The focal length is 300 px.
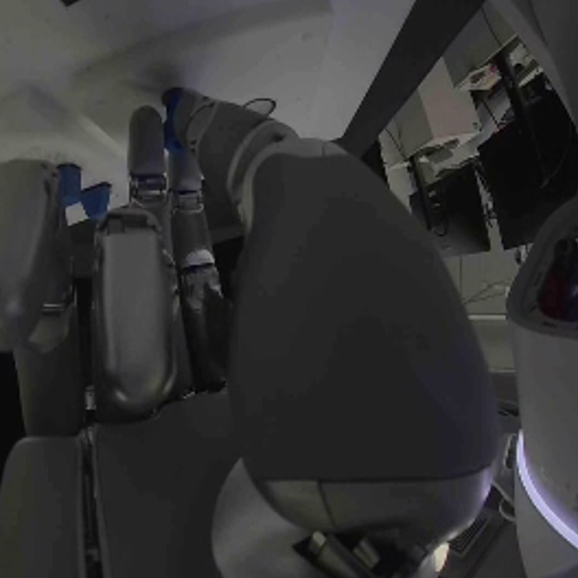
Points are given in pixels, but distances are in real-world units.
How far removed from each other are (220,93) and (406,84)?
160mm

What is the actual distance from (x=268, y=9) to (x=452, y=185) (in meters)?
1.698

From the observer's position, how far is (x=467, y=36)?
75.2 centimetres

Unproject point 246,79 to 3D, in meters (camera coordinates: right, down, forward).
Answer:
(-0.018, -0.077, 0.121)

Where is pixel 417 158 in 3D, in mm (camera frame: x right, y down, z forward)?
(737, -553, 1526)

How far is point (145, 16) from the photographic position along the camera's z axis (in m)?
0.074

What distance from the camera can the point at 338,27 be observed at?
11.6 cm

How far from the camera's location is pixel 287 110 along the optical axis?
164mm

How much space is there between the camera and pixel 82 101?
0.296 ft

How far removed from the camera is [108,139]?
128 millimetres

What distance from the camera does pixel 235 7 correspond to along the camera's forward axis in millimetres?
85

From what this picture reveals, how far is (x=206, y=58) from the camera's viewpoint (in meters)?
0.098

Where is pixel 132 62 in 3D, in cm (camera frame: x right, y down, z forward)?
(-5.8, -6.7, 8.6)

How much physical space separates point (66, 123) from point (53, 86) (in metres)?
0.023

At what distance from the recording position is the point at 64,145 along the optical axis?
0.373ft

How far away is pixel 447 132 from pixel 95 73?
166.1cm
